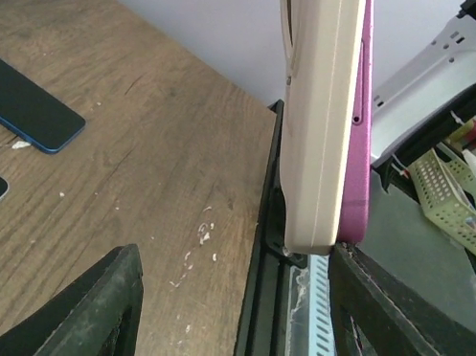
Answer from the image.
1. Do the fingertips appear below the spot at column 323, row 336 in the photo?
no
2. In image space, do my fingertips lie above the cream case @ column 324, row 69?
no
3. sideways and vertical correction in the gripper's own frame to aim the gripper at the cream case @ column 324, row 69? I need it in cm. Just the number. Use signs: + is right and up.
[2.0, 4.9]
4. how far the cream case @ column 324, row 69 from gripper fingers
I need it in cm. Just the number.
5.3
